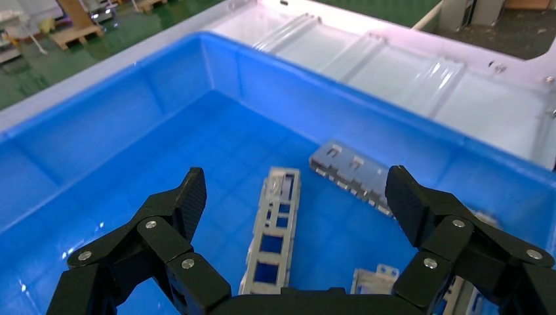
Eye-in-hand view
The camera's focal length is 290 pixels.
Say how far the surface at <18, 202> is from the surface at <25, 125>. I need it in cm. Return JSON. Answer: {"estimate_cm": 6.9}
Does the surface at <537, 71> appear closer to the camera than the surface at <309, 199> in this picture? Return JSON. Answer: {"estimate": false}
Along the viewing direction, how far away is the surface at <492, 295> in cm? Return JSON. Answer: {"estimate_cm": 9.9}
Tell me the distance between the surface at <309, 199> and the surface at <385, 140>. I need it in cm. Return JSON. Answer: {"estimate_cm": 8.3}
Range to the surface at <25, 125> in cm? Return JSON. Answer: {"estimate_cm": 22.5}
Checking: how far is the surface at <152, 174> from my camera right now in cm? Return JSON. Answer: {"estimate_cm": 27.4}
